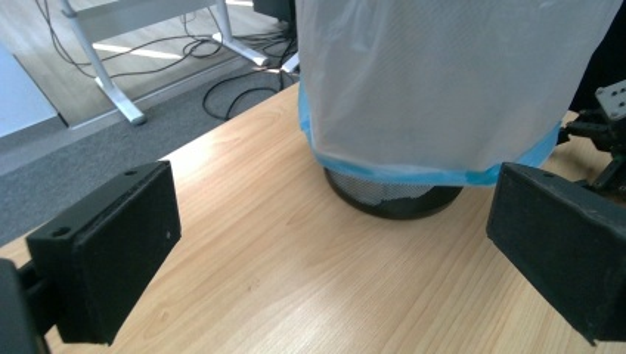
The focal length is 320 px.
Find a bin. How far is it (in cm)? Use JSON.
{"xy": [443, 81], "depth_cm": 21.6}
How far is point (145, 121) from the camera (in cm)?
152.0
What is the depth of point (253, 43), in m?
2.05
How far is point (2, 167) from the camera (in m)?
1.31
